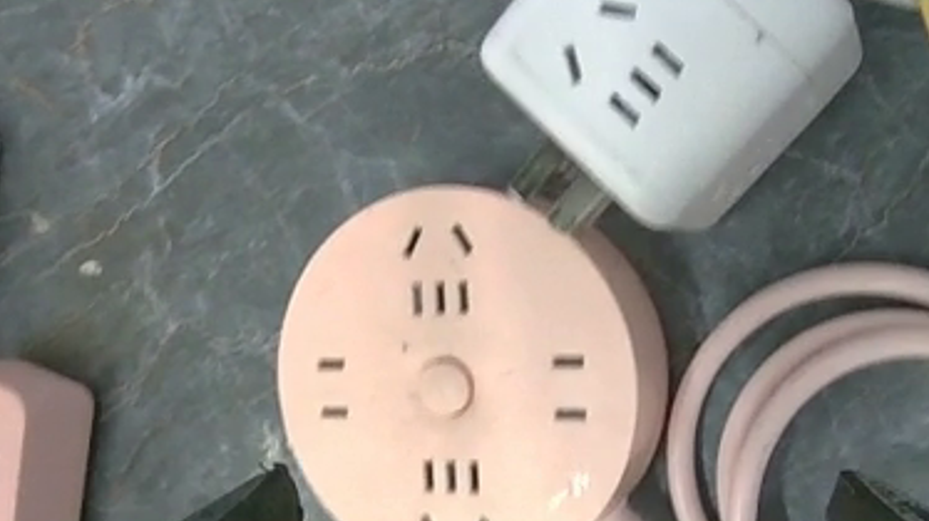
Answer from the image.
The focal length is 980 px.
Tell me: is the white adapter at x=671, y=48 closer to or farther from the camera than the pink power strip?
closer
Need to move the gripper away from the white adapter — which way sideways should it go?
left
If the robot picked up the pink power strip, which way would it have to carry it in the image to reach the white adapter, down or up?
up
Which direction, right or left, gets the white adapter over to the pink power strip?
left
